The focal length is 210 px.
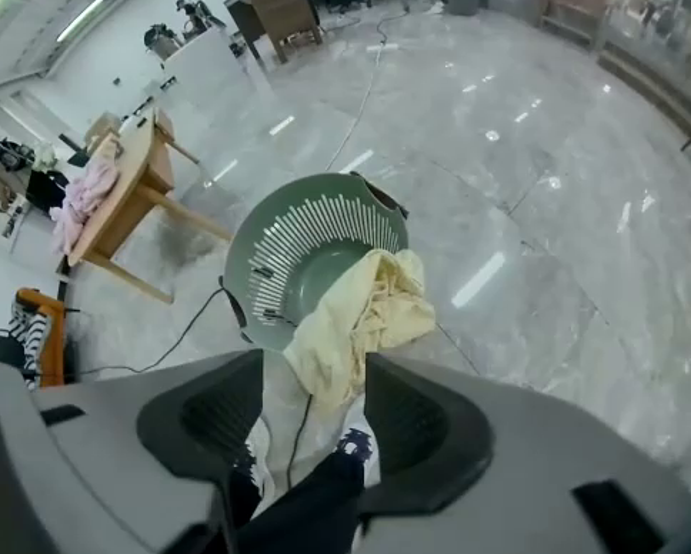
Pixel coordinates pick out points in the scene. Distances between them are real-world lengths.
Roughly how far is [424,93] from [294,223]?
96.8 centimetres

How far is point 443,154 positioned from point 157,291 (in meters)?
1.281

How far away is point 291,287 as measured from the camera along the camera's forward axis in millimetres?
638

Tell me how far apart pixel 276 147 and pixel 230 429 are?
114.7 centimetres

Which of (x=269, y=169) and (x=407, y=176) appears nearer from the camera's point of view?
(x=407, y=176)

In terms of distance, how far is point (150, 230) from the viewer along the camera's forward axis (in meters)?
1.011

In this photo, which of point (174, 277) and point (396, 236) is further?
point (174, 277)

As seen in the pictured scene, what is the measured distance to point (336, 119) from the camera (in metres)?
0.893

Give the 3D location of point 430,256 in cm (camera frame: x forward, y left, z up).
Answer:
(61.8, -24.8, 5.7)

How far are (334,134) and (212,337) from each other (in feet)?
3.268

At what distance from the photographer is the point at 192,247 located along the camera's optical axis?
86.6 cm

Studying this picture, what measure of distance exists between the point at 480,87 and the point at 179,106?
3248 mm

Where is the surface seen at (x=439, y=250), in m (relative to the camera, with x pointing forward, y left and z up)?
(0.618, -0.275, 0.073)

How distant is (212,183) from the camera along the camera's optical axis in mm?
973

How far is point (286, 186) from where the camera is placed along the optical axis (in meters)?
0.414

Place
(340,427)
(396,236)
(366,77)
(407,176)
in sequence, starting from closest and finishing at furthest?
1. (396,236)
2. (340,427)
3. (407,176)
4. (366,77)

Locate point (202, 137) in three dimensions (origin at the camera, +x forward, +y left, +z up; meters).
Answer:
(1.224, 1.076, 1.048)

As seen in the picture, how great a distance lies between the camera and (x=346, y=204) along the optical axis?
0.469 meters

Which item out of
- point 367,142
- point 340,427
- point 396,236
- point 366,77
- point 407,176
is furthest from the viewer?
point 366,77

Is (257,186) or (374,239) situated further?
(257,186)

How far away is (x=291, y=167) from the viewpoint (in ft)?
2.796

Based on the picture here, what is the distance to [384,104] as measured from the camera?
85.2 centimetres

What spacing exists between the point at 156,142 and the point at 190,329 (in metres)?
0.741
